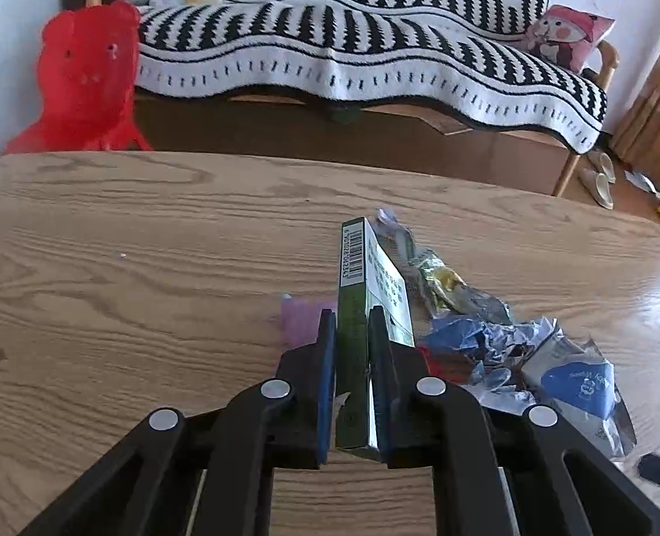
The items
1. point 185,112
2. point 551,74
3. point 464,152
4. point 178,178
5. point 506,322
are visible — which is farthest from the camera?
point 464,152

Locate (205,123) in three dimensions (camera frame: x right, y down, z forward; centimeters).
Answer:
(-42.1, -46.8, 107.6)

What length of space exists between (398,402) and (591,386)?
0.190m

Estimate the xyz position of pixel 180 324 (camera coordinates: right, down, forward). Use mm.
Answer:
(-107, 42, 243)

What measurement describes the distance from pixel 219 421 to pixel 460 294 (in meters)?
0.231

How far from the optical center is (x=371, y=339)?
0.349 ft

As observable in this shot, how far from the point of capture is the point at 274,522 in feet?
0.542

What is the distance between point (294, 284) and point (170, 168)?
0.204 metres

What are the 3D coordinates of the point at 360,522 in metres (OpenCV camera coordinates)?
(0.015, 0.148, 0.170)

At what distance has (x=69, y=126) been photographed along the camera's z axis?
2.251 feet

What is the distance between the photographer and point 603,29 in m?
0.743

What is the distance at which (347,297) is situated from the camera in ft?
0.436

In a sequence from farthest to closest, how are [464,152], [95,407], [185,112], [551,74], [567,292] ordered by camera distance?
[464,152], [185,112], [551,74], [567,292], [95,407]

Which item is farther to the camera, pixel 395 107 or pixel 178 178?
pixel 395 107

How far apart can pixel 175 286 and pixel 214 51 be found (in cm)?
73.5

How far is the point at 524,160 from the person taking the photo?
137.5 centimetres

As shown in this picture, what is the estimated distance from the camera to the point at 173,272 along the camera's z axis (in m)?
0.270

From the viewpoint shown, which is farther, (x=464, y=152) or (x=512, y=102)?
(x=464, y=152)

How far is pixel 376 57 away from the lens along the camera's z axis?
2.493 feet

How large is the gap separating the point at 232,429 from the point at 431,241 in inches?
11.33

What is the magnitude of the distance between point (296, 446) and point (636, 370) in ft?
1.142

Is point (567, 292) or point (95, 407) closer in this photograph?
point (95, 407)

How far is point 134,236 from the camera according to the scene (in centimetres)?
28.9
